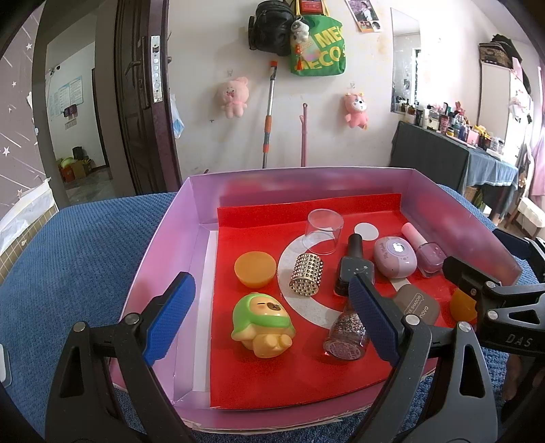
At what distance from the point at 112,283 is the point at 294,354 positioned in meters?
0.200

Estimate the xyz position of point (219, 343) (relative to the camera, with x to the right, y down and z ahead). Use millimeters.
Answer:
(-39, 96, 136)

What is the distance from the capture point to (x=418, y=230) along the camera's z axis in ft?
0.774

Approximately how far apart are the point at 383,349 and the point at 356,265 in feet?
0.388

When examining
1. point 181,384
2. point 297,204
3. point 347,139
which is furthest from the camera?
point 347,139

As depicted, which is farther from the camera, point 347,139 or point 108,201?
point 347,139

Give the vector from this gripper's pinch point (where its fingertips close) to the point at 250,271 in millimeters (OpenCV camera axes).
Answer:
(-17, 13, 50)

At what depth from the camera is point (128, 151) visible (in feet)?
3.361

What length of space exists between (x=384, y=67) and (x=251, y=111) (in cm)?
98.9

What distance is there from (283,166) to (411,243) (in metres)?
1.215

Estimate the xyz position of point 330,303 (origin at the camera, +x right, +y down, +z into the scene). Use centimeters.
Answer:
(5.2, 7.5, 16.7)

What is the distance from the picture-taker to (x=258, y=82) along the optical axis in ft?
3.439

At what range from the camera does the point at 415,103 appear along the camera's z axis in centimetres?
116.3

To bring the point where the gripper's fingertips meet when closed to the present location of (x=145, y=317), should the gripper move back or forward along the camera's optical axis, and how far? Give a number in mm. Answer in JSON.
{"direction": "back", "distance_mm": 63}

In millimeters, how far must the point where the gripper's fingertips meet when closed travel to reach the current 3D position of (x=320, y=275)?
61

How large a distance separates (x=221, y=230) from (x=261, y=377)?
6.78 inches

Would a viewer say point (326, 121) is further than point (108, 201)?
Yes

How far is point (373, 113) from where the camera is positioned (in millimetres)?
1207

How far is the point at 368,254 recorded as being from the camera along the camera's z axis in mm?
213

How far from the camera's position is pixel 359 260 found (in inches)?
7.11

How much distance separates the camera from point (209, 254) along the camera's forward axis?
22.2 cm

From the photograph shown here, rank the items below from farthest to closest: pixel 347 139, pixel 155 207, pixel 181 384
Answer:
pixel 347 139
pixel 155 207
pixel 181 384

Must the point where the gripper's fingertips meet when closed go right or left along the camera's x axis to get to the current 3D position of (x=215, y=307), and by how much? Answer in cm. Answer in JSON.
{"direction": "left", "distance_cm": 4.7}

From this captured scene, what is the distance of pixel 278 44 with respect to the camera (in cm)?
82.4

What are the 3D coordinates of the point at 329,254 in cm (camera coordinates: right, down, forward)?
(6.3, 3.9, 21.8)

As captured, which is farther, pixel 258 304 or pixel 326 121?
pixel 326 121

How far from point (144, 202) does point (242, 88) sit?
0.967 metres
